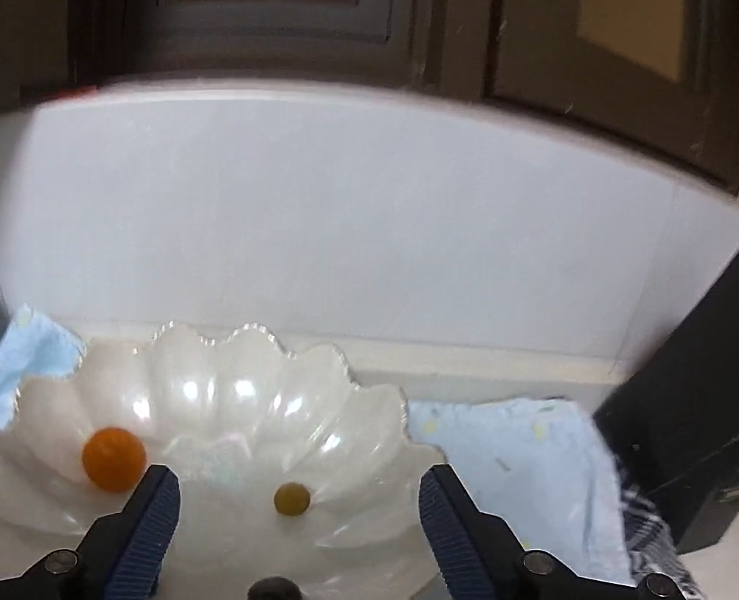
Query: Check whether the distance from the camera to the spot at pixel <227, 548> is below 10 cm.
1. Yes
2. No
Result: 2
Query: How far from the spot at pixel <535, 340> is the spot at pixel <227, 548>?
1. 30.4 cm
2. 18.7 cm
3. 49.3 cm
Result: 1
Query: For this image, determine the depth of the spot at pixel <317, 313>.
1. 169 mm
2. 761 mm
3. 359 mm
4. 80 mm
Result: 3
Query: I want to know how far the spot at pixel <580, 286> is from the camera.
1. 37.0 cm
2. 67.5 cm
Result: 1
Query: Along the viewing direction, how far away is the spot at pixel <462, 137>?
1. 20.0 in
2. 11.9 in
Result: 2
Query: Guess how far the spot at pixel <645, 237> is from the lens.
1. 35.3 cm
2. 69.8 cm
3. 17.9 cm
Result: 1
